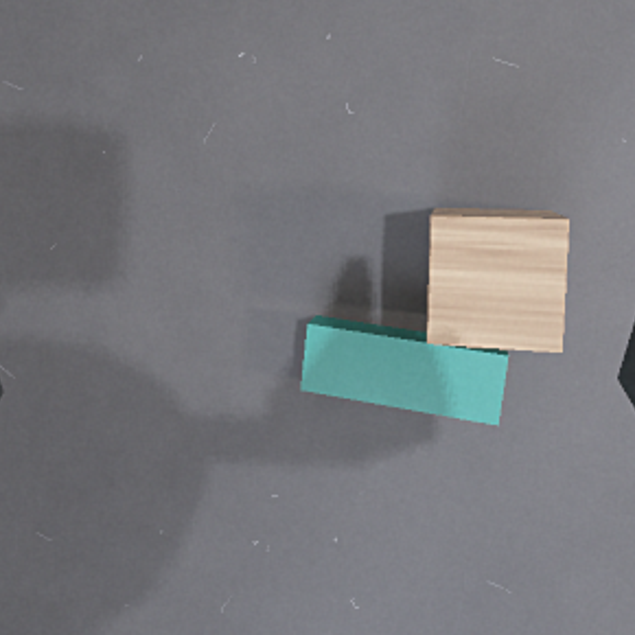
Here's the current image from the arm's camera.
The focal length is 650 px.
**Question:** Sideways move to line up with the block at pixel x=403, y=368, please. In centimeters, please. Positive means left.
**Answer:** -3.4

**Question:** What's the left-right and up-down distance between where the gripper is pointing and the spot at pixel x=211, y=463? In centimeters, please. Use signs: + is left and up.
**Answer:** (4.6, -16.0)

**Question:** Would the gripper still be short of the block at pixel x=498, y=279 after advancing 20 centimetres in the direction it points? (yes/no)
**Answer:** No

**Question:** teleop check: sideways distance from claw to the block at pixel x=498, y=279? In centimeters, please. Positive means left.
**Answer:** -6.0

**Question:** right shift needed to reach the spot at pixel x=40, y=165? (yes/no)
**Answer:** No

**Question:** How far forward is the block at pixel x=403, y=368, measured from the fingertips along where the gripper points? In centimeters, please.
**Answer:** 10.1

